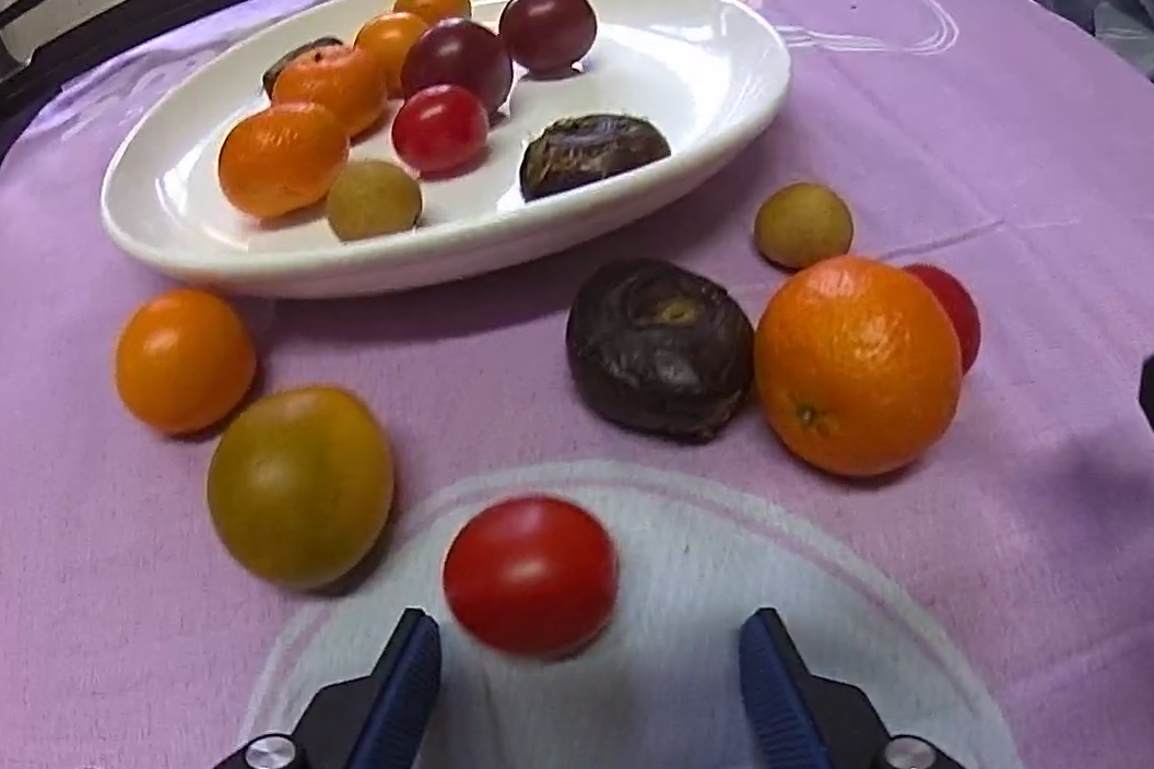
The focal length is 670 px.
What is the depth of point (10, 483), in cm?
15.1
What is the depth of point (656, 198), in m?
0.16
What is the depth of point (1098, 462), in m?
0.14
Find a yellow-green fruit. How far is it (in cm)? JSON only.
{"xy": [301, 486], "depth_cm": 11.4}
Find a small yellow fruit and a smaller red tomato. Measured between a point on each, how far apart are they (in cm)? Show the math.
Small yellow fruit: at (803, 227), depth ≈ 16.7 cm
Smaller red tomato: at (530, 577), depth ≈ 11.0 cm
Gap across the image ≈ 10.6 cm
Depth gap = 16.7 - 11.0 = 5.7 cm
Straight-line distance = √(gap across the image² + depth gap²) = √(10.6² + 5.7²) = 12.0 cm
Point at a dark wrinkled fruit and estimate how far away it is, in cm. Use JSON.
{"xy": [661, 364], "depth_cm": 13.6}
